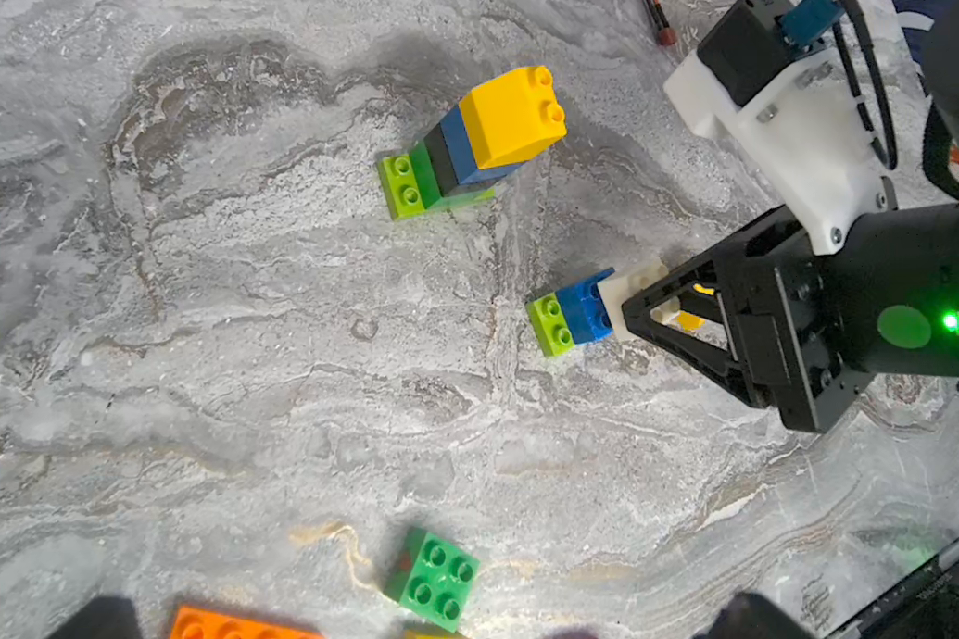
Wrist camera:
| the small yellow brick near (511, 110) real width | 4.1 cm |
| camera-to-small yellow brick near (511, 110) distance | 27.2 cm |
